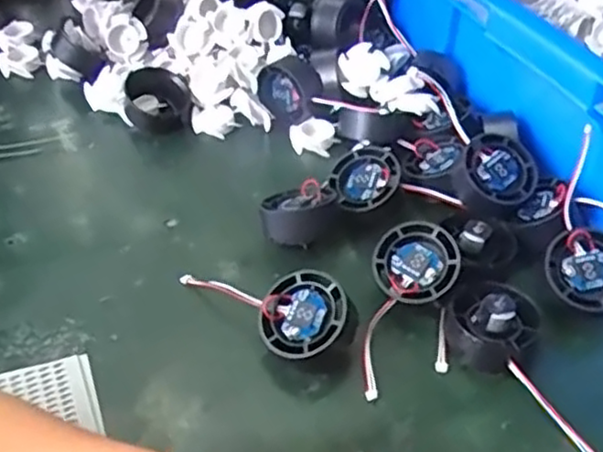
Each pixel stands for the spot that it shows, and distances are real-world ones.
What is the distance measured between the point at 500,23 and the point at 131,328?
341mm

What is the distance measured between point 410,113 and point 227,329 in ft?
0.76

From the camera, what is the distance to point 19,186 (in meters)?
0.53

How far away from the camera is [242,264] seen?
1.566 ft

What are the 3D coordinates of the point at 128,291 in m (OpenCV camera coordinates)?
(-0.113, 0.043, 0.462)

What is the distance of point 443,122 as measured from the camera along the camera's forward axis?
0.56 meters

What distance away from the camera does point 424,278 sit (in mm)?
440

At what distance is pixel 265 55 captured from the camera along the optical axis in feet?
2.01

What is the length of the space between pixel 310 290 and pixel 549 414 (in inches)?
5.92

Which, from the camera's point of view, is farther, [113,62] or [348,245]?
[113,62]

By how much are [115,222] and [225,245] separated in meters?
0.08

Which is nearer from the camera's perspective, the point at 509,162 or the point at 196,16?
the point at 509,162

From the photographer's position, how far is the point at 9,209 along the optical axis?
1.662 feet

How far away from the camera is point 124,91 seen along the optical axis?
1.878 ft

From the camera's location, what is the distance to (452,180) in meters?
0.50

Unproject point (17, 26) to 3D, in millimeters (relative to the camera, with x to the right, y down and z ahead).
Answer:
(-268, -188, 661)

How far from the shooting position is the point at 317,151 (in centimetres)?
57.0

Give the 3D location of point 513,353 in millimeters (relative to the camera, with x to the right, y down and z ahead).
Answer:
(124, 75, 419)

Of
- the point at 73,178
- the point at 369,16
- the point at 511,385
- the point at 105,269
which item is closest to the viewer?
the point at 511,385

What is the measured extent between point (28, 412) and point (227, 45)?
1.254ft

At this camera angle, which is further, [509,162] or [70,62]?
[70,62]

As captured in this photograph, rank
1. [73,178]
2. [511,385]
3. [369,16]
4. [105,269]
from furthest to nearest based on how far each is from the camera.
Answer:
[369,16]
[73,178]
[105,269]
[511,385]

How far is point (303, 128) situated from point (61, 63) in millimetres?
235
